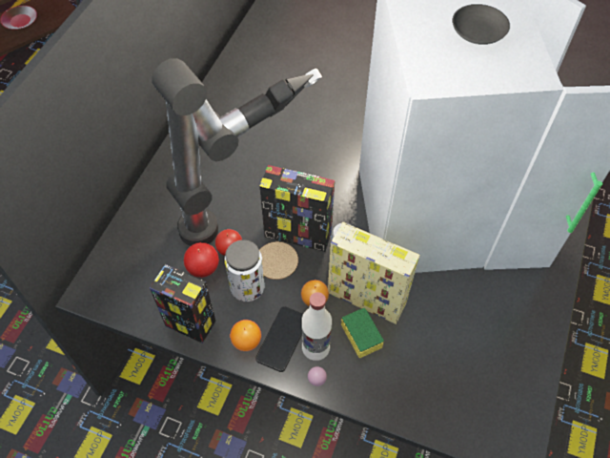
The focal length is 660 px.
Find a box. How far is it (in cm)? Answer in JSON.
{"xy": [297, 207], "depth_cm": 146.4}
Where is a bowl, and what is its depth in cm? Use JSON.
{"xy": [480, 24], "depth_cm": 115.8}
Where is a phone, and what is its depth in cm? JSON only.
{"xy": [281, 340], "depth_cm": 145.6}
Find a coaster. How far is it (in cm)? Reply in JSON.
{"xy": [278, 260], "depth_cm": 157.0}
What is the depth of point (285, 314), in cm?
148.9
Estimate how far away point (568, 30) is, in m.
1.234
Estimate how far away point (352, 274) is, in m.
1.404
